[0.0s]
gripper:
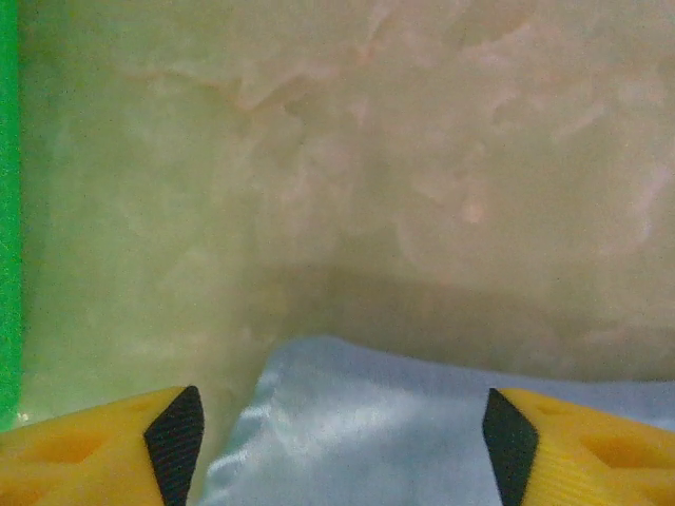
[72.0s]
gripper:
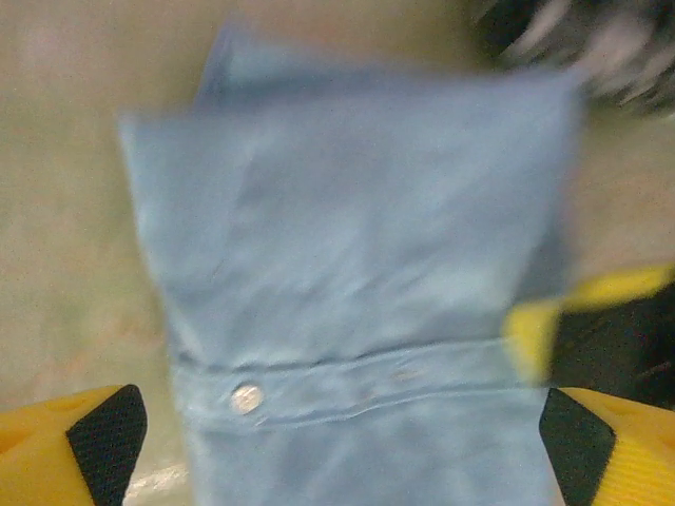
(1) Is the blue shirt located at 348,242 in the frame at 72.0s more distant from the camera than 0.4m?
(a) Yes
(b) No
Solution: b
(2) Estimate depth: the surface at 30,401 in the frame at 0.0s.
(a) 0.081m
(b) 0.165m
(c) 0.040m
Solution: b
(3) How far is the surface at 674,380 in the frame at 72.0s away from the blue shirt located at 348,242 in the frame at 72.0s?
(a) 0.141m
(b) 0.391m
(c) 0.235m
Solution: a
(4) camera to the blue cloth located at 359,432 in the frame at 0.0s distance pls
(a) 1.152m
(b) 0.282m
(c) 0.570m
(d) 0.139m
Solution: d
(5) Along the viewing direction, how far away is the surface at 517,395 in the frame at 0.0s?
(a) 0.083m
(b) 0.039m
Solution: a
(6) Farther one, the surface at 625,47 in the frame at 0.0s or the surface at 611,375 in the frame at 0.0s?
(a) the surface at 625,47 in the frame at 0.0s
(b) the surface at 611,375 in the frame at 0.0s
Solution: b
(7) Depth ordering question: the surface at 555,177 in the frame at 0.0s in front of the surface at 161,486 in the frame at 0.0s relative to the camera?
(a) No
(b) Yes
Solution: a
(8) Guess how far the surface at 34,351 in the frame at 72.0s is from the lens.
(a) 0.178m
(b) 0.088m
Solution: a
